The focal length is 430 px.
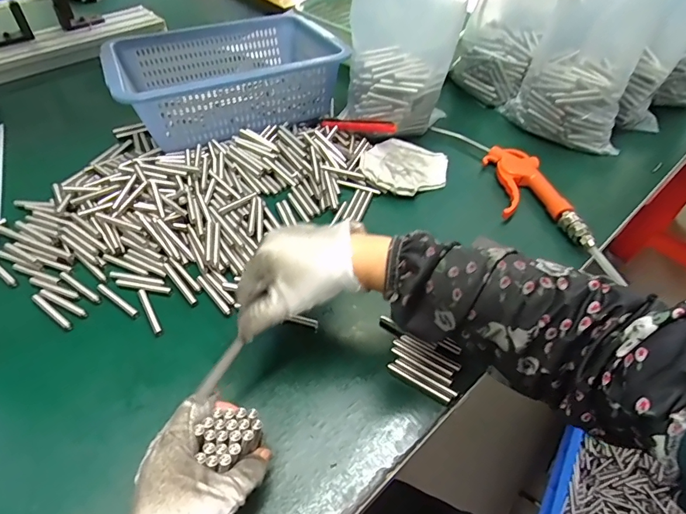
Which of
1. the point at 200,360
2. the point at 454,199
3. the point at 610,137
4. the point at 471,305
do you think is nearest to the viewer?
the point at 471,305

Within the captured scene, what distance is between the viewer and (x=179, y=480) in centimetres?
26.2

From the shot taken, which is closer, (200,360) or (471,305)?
(471,305)

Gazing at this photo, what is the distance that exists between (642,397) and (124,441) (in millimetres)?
358

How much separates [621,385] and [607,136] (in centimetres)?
49.1

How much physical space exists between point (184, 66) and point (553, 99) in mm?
572

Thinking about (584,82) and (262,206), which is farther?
(584,82)

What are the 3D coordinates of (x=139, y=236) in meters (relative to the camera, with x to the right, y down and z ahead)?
(-0.221, -0.023, 0.468)

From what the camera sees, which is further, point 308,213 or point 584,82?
point 584,82

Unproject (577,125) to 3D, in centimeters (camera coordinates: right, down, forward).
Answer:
(33.1, -18.6, 60.6)

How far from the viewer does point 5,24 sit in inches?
29.89

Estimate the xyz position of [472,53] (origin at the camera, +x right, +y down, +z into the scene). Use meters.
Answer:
(0.206, -0.324, 0.683)

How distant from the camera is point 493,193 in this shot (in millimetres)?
570

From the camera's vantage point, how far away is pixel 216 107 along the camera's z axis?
25.13 inches

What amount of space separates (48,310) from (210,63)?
49.4cm

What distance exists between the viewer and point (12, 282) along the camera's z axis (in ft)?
1.445

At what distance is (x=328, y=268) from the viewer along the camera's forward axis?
31.2cm

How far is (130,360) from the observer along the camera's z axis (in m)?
0.385

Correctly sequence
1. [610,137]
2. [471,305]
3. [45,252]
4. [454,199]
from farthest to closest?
[610,137]
[454,199]
[45,252]
[471,305]

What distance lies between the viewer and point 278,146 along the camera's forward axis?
580 millimetres

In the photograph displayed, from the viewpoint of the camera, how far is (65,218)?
0.490m

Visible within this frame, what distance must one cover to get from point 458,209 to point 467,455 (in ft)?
2.144

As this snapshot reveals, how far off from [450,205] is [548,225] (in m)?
0.119
